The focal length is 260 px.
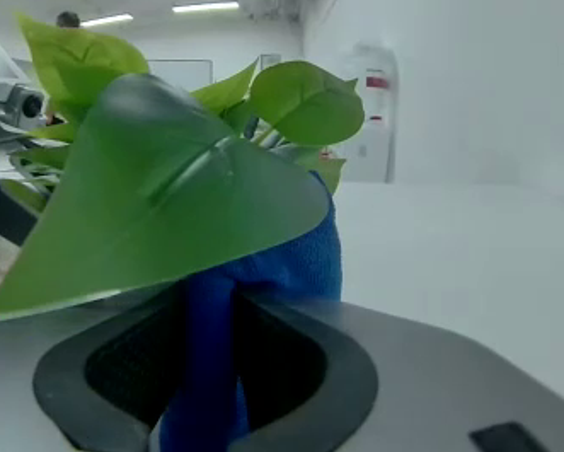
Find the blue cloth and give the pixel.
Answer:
[198,399]

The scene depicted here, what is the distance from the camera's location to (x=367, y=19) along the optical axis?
145.6 cm

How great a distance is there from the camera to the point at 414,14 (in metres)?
0.934

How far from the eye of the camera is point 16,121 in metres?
0.112

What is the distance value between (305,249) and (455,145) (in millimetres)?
1075

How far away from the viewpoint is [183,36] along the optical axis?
395.7 cm

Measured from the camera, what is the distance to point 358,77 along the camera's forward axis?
1287mm

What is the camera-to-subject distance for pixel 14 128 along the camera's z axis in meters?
0.109

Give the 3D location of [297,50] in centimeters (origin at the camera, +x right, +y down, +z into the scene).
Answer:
(43.8, -334.1, 429.5)

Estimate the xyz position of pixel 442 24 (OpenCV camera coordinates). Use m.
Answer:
(0.698, -0.736, 0.787)

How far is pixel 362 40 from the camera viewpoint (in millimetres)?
1636

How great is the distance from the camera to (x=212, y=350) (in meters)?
0.091

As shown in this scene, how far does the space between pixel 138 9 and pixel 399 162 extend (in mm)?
5722
